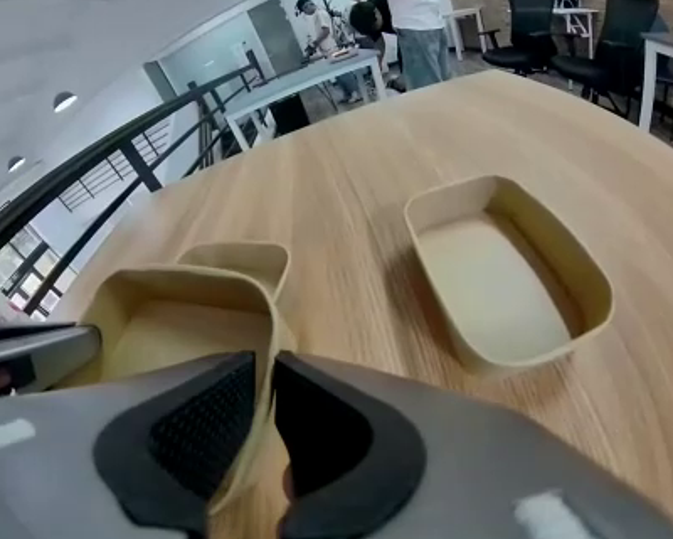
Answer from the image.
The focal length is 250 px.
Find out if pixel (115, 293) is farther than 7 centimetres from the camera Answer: Yep
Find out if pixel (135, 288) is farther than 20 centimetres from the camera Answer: Nope
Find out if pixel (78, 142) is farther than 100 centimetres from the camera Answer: Yep
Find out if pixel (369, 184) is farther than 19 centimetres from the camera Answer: Yep
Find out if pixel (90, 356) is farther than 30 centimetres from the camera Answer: Nope
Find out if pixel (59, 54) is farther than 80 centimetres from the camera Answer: Yep
